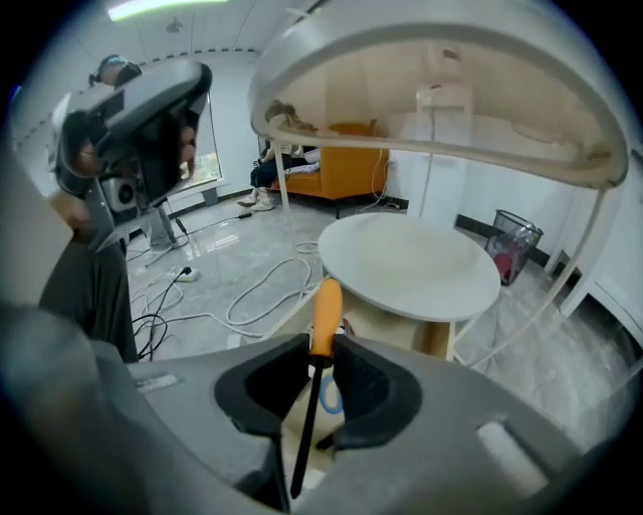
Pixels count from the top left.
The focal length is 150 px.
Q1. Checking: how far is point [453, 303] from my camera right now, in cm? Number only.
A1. 18.1

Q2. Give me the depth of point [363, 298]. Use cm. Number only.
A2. 21.5

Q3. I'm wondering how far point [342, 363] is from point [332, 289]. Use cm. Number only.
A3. 6.3

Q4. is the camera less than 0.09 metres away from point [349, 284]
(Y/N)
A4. N

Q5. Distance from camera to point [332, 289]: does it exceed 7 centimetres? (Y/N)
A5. Y

